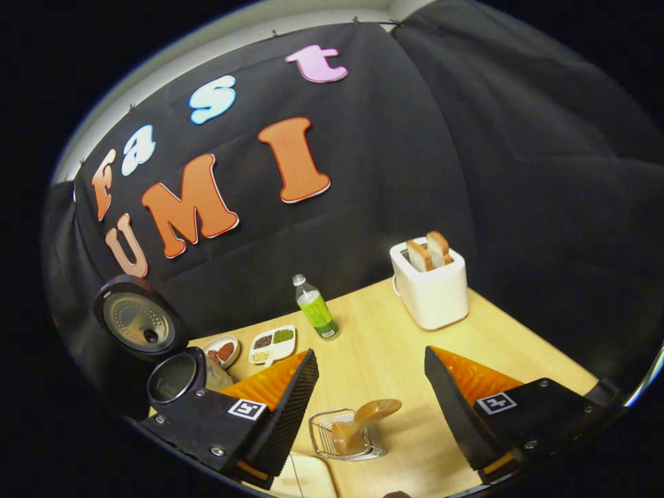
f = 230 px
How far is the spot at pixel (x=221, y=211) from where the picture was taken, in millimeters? 672 mm.
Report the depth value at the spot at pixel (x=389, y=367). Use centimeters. 37.7 cm.
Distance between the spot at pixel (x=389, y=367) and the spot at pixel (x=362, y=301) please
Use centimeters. 30.7 cm.
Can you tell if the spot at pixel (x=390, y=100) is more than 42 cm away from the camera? Yes.
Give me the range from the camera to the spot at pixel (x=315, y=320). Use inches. 20.6 in.
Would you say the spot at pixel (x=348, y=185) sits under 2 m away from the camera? Yes.
